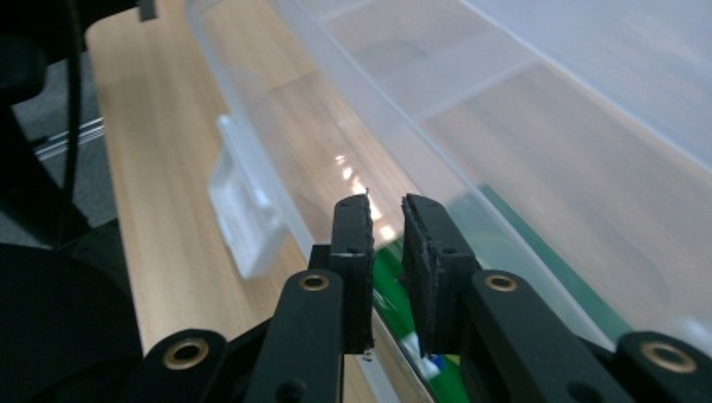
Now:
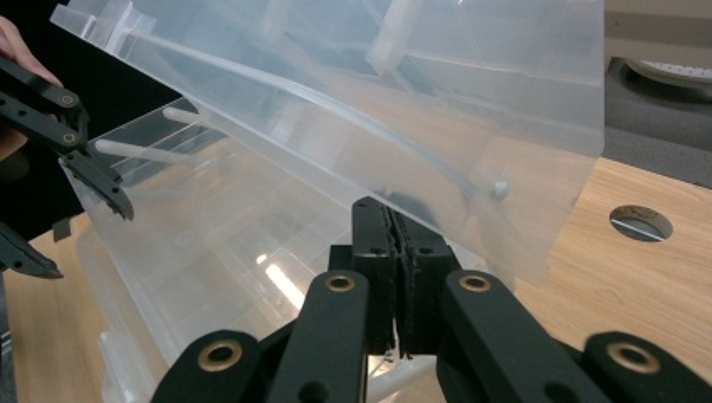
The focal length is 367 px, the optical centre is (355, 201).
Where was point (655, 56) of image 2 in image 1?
out of view
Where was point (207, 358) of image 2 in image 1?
on the gripper
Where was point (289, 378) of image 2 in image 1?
on the gripper
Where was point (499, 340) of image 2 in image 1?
on the gripper
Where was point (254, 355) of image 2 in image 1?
on the gripper
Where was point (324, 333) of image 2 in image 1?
on the gripper
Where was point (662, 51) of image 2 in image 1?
out of view
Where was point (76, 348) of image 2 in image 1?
[167, 140]
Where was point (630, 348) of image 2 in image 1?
on the gripper
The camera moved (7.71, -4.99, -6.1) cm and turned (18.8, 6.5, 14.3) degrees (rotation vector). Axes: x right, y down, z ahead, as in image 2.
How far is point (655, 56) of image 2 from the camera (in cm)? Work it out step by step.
Same point in image 1: out of view, so can't triangulate
Depth by eye ≈ 111.1 cm
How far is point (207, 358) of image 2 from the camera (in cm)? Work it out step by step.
Same point in image 1: it moves with the camera, so can't triangulate
Depth by eye ≈ 5.2 cm
